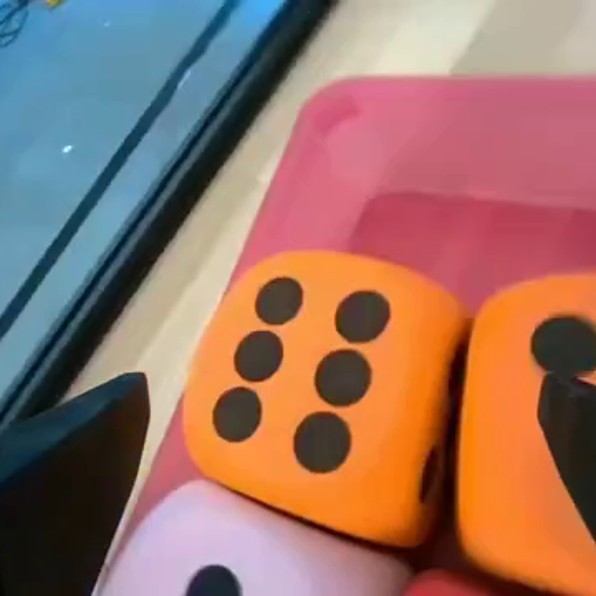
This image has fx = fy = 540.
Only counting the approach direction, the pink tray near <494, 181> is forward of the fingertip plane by 0.17 m.
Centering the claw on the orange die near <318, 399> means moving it 0.00 m to the left and 0.03 m down.
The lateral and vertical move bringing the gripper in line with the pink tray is 0.09 m to the right and 0.02 m up.
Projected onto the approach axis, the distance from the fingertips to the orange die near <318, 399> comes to 0.06 m.
